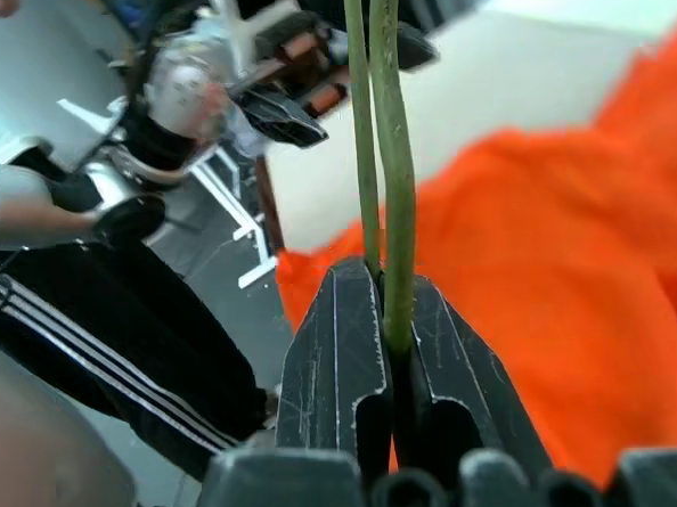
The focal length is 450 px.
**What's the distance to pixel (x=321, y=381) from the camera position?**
Its depth is about 6.1 centimetres.

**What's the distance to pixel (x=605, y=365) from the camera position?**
Its depth is about 21.2 centimetres.

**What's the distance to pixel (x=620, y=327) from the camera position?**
Its depth is about 21.8 centimetres.

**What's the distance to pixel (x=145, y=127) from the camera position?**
Its depth is about 33.7 centimetres.

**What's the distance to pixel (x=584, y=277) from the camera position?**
Its depth is about 24.8 centimetres.

